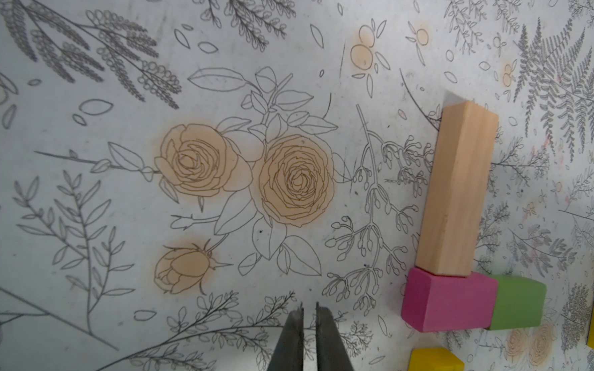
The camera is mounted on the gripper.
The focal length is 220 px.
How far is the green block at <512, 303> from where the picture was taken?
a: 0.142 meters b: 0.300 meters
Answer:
a: 0.142 meters
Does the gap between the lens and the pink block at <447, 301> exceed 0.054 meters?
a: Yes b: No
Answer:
a: Yes
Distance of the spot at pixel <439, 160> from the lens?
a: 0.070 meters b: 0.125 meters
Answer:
b: 0.125 meters
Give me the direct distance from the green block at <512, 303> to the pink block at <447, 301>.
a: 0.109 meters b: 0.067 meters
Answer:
b: 0.067 meters
